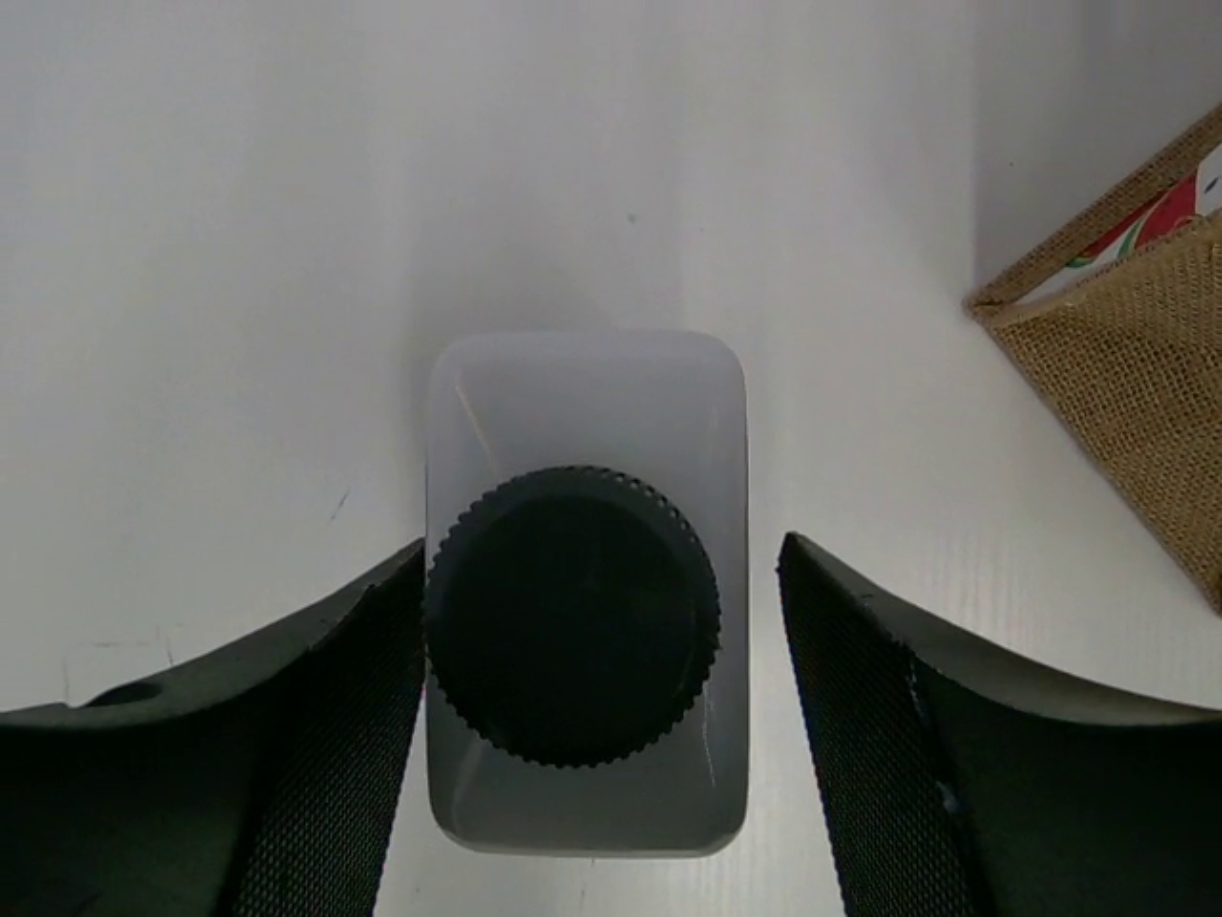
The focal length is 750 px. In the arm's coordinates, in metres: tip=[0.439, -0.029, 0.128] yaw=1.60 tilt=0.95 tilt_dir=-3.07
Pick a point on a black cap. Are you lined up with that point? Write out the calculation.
Black cap: pixel (575, 616)
Going straight down, the gripper lands at: (608, 553)
Gap right in the image ≈ 0.000 m
Gap up in the image ≈ -0.005 m
Image right, in the arm's axes = (cos(yaw), sin(yaw)) = (cos(1.60), sin(1.60)) = (-0.029, 1.000)
Image up, in the arm's axes = (-sin(yaw), cos(yaw)) = (-1.000, -0.029)
Move = gap right × image right + gap up × image up = 0.000 × (-0.029, 1.000) + (-0.005) × (-1.000, -0.029) = (0.005, 0.000) m
Target = tip + move = (0.439, -0.029) + (0.005, 0.000) = (0.444, -0.029) m
Length of the move = √(0.005² + 0.000²) = 0.005 m
Lined up (within 0.02 m)? 0.005 < 0.02, so yes
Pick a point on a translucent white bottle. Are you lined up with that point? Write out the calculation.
Translucent white bottle: pixel (585, 392)
Going straight down, the gripper lands at: (608, 553)
Gap right in the image ≈ 0.000 m
Gap up in the image ≈ 0.026 m
Image right, in the arm's axes = (cos(yaw), sin(yaw)) = (cos(1.60), sin(1.60)) = (-0.029, 1.000)
Image up, in the arm's axes = (-sin(yaw), cos(yaw)) = (-1.000, -0.029)
Move = gap right × image right + gap up × image up = 0.000 × (-0.029, 1.000) + 0.026 × (-1.000, -0.029) = (-0.026, -0.001) m
Target = tip + move = (0.439, -0.029) + (-0.026, -0.001) = (0.413, -0.030) m
Length of the move = √((-0.026)² + (-0.001)²) = 0.026 m
Lined up (within 0.02 m)? 0.026 ≥ 0.02, so no
